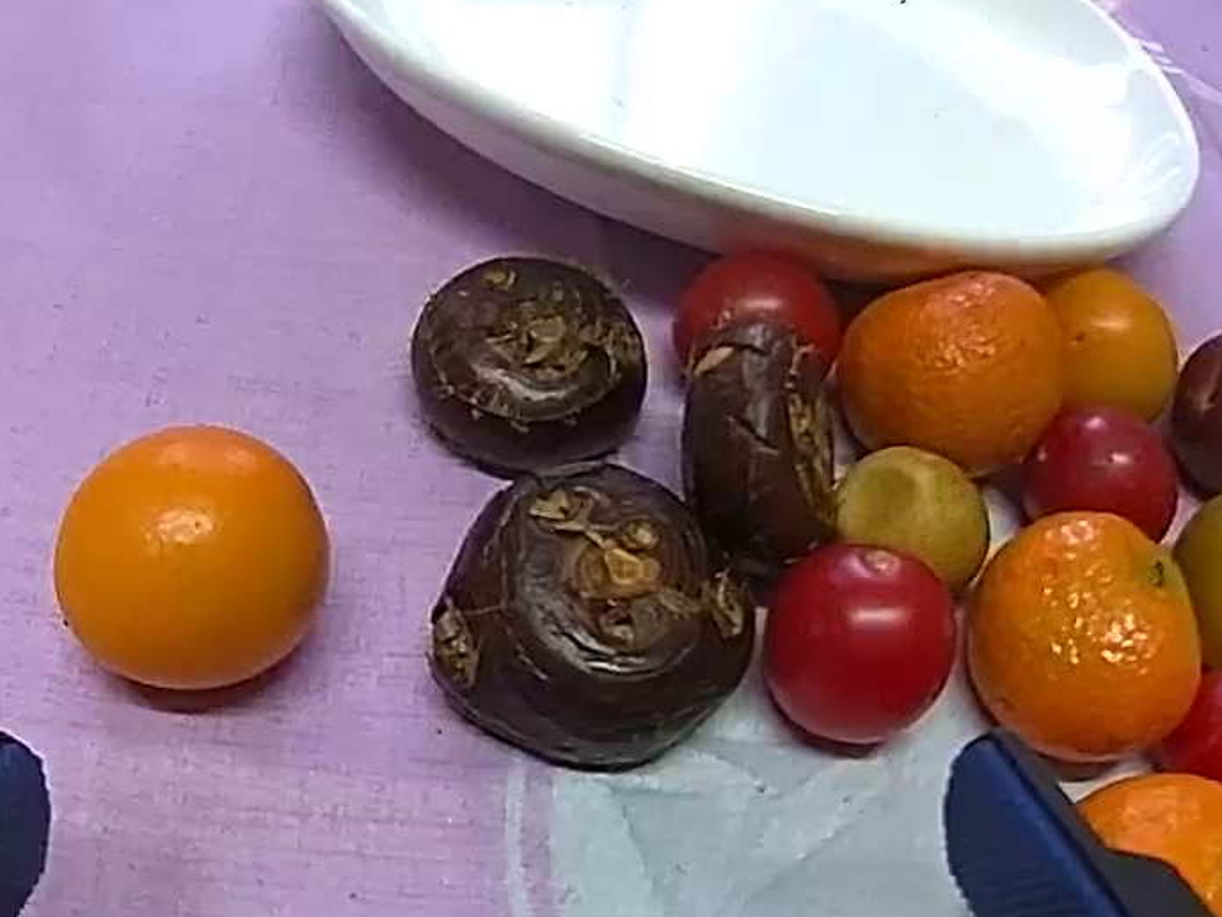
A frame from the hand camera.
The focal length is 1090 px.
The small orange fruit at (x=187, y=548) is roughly 38 millimeters across.
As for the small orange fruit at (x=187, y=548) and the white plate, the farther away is the white plate.
